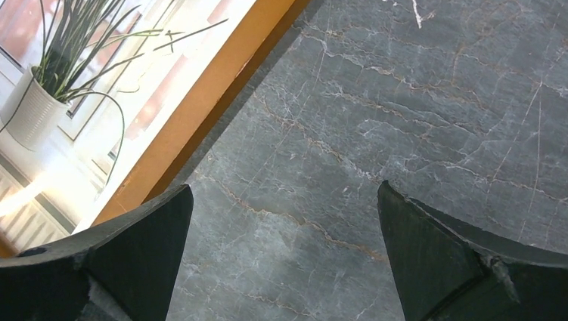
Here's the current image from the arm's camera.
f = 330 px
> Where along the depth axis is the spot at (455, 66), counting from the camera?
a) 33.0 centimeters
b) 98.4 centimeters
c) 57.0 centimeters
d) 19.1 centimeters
d
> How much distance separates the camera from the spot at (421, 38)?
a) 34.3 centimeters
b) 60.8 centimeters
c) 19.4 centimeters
c
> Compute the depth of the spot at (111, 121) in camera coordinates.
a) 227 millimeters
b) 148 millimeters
a
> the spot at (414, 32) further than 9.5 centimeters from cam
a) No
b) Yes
b
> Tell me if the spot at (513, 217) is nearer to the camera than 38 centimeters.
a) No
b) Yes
b
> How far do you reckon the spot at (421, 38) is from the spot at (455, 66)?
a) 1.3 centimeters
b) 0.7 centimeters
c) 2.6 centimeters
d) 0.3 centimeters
c
